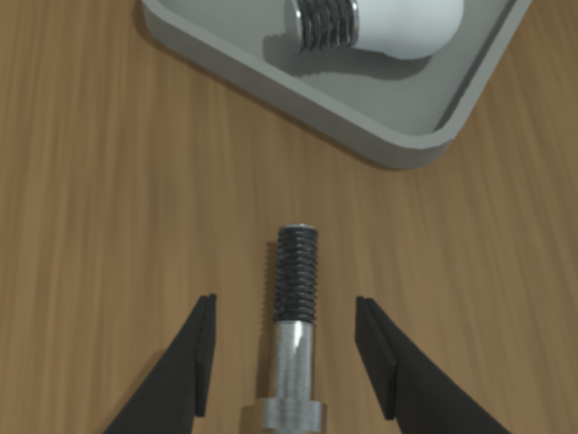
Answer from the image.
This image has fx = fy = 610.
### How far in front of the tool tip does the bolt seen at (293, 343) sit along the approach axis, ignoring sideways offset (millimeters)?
approx. 28 mm

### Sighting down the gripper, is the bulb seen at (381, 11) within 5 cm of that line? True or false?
false

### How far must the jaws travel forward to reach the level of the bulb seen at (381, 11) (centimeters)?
approx. 9 cm

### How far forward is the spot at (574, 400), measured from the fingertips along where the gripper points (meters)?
approx. 0.04 m

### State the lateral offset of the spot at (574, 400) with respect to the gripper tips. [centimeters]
11 cm right

